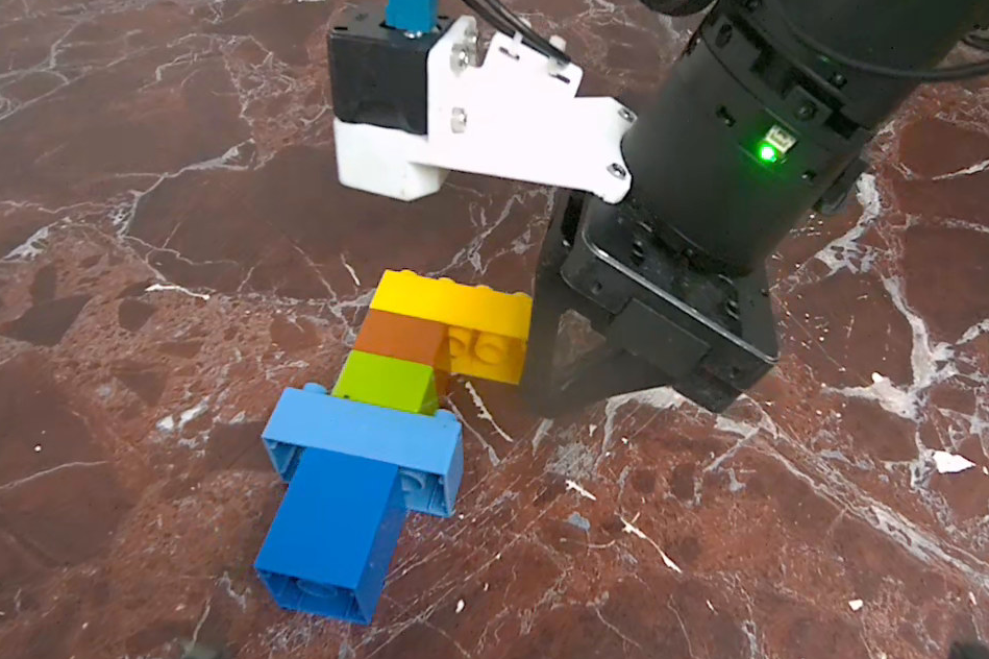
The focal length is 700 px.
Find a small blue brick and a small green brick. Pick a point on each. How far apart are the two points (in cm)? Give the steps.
Small blue brick: at (314, 421), depth ≈ 23.9 cm
Small green brick: at (391, 382), depth ≈ 25.4 cm
Offset in the image plane ≈ 2.5 cm
Depth offset = 25.4 - 23.9 = 1.5 cm
Straight-line distance = sqrt(offset in the image plane^2 + depth offset^2) = sqrt(2.5^2 + 1.5^2) = 2.9 cm
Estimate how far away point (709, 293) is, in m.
0.197
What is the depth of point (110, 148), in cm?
35.8
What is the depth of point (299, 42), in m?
0.433
